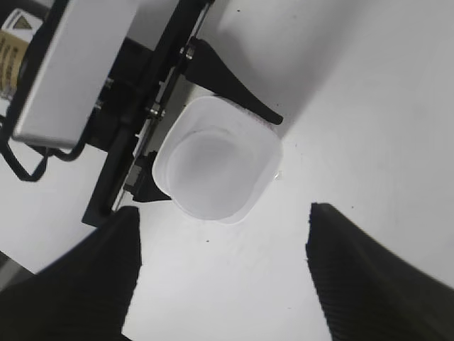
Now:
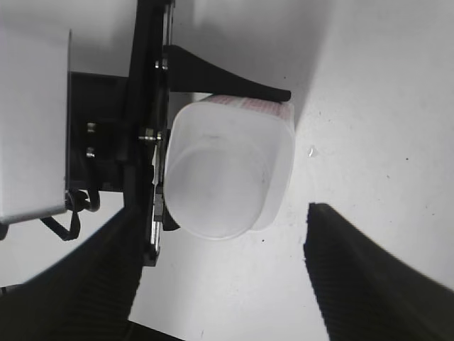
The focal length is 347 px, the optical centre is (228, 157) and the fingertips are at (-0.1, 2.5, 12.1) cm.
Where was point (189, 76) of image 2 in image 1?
[207, 72]
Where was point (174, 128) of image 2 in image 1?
[185, 111]
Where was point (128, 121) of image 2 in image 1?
[141, 90]
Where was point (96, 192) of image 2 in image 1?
[84, 144]
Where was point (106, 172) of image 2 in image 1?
[102, 127]
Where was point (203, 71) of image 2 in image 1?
[220, 72]
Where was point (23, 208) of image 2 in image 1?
[40, 132]
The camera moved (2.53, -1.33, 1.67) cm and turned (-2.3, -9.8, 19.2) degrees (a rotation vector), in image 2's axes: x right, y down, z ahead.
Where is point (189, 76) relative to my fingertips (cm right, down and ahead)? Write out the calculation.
In image 1: (207, 72)
Lens distortion: small
With the camera's turn undone = (207, 72) rotated by (2.3, 9.8, -19.2) degrees = (236, 59)
Parallax in x = 236 - 189 = 47 px
Pixels from centre = 236 - 228 = 8 px
Depth = (focal length * move right - pixels from centre * move ahead) / parallax = (347 * 2.53 - 8 * 1.67) / 47 = (877.91 - 13.36) / 47 = 864.55 / 47 = 18.4 cm
Right of the camera = (x - centre x) * depth / focal length = (189 - 228) * 18.4 / 347 = -2.1 cm
Down from the camera = (y - centre y) * depth / focal length = (76 - 157) * 18.4 / 347 = -4.3 cm
From the fingertips = (right, down, depth) - fingertips = (-2.1, -4.3, 18.4) - (-0.1, 2.5, 12.1) = (-2.0, -6.8, 6.3) cm
Between the fingers? no
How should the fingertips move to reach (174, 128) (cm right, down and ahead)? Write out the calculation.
In image 1: (185, 111)
Lens distortion: small
With the camera's turn undone = (185, 111) rotated by (2.3, 9.8, -19.2) degrees = (228, 104)
Parallax in x = 228 - 174 = 54 px
Pixels from centre = 228 - 228 = 0 px
Depth = (focal length * move right - pixels from centre * move ahead) / parallax = (347 * 2.53 - 0 * 1.67) / 54 = (877.91 - 0) / 54 = 877.91 / 54 = 16.3 cm
Right of the camera = (x - centre x) * depth / focal length = (174 - 228) * 16.3 / 347 = -2.5 cm
Down from the camera = (y - centre y) * depth / focal length = (128 - 157) * 16.3 / 347 = -1.4 cm
From the fingertips = (right, down, depth) - fingertips = (-2.5, -1.4, 16.3) - (-0.1, 2.5, 12.1) = (-2.4, -3.9, 4.2) cm
Between the fingers? no
